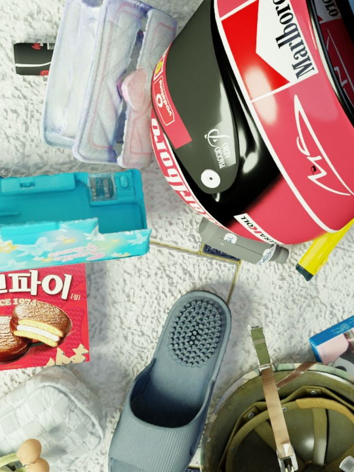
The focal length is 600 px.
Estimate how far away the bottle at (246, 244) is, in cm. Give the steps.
Endpoints: (198, 228), (286, 261)
Actual size ~ 11.0 cm
Size in the image = sqrt((286 - 198)**2 + (261 - 228)**2) = 94 px
Distance = focal length * actual size / size in the image = 600 * 11.0 / 94 = 70.2 cm
